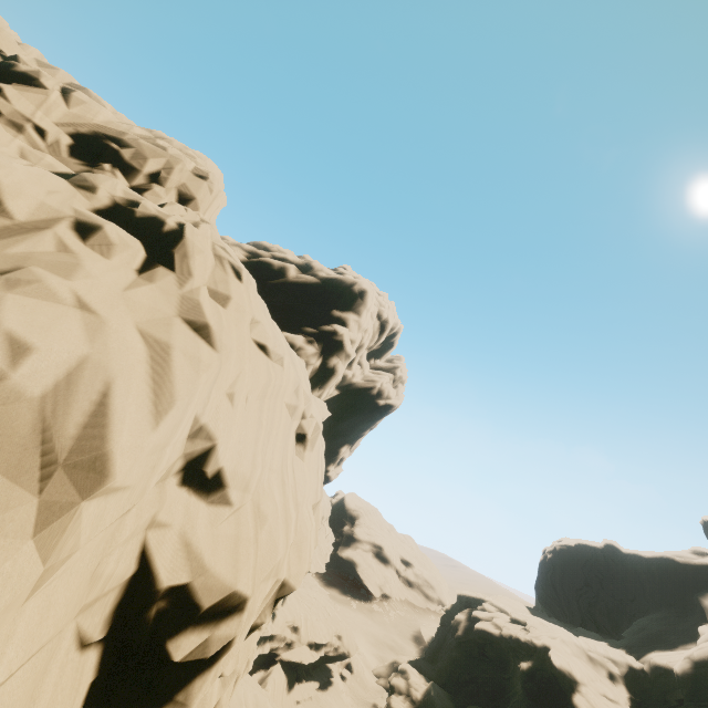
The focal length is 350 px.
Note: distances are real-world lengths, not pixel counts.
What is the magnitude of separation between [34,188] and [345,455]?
139ft

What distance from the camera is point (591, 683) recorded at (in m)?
31.1

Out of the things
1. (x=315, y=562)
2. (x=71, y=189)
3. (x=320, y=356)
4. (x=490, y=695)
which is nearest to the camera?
(x=71, y=189)

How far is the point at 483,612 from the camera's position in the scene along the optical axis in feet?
145

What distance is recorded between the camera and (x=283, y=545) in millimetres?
10398

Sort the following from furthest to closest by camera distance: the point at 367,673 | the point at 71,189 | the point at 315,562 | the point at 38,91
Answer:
the point at 367,673, the point at 315,562, the point at 38,91, the point at 71,189

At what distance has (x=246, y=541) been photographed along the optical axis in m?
9.29

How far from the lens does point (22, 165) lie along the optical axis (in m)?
10.3

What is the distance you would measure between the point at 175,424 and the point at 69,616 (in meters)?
3.28

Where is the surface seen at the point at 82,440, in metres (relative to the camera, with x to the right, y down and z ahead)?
(-4.25, 1.36, 5.54)

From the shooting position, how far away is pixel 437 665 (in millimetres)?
43156

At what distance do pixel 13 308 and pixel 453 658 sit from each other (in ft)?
178

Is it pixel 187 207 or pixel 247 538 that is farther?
pixel 187 207

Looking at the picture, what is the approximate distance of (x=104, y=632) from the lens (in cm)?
668

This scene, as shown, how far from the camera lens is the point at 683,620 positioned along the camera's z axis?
3903 cm

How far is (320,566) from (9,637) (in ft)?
163

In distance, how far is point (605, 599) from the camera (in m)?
48.9

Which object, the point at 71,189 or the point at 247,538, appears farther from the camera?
the point at 71,189

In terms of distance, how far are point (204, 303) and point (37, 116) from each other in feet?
43.3

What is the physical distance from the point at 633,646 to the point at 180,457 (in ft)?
175

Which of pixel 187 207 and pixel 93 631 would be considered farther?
pixel 187 207

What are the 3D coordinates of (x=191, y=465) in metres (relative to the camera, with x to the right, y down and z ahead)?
(-3.82, 2.62, 8.35)

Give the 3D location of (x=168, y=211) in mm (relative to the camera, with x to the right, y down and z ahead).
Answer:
(-7377, -5660, 14094)
